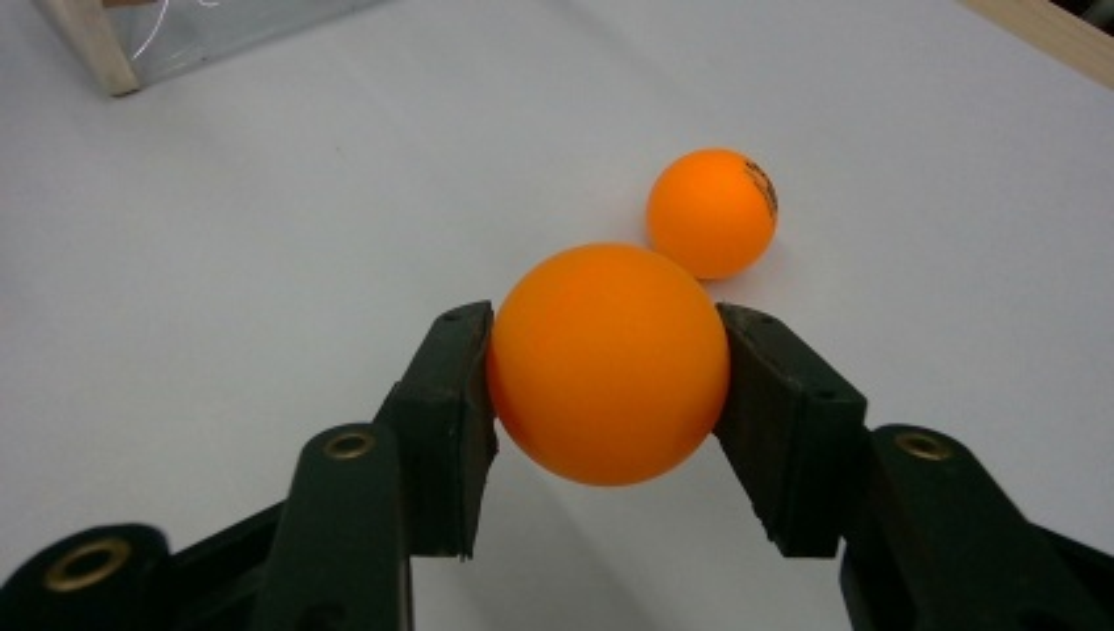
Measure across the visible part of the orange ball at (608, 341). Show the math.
True size ≈ 3.4 cm
Edges: (608, 245), (608, 485)
Apparent size = 485 - 245 = 240 px
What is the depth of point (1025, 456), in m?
0.17
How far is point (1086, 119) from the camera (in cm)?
24.7
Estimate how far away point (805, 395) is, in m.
0.07
